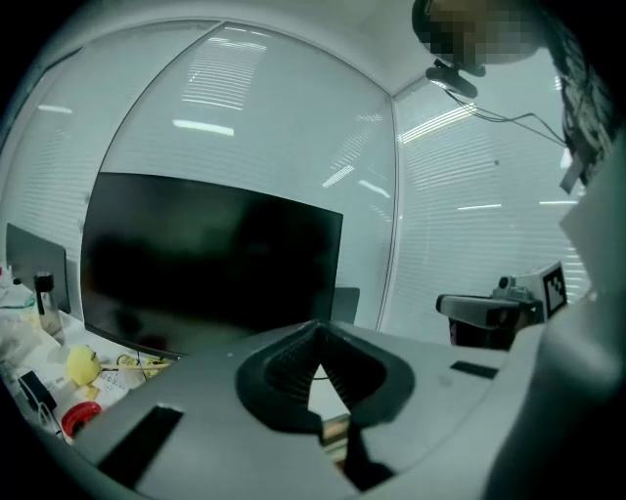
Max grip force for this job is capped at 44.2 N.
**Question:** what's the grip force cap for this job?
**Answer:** 44.2 N

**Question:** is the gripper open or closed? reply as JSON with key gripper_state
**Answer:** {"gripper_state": "open"}

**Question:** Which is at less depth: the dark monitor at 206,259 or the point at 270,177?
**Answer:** dark monitor at 206,259

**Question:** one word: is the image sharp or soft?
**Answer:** Soft

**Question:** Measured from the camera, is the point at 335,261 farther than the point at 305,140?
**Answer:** no

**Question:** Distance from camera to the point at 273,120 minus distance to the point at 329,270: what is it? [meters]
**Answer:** 0.099

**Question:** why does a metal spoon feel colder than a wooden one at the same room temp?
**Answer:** Metal conducts heat away from your hand faster than wood does.

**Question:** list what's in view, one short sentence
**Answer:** A big monitor, a cluttered white desk with a yellow object and a red round item, glass walls with blinds, black gripper fingers, and a person with a blurred face.

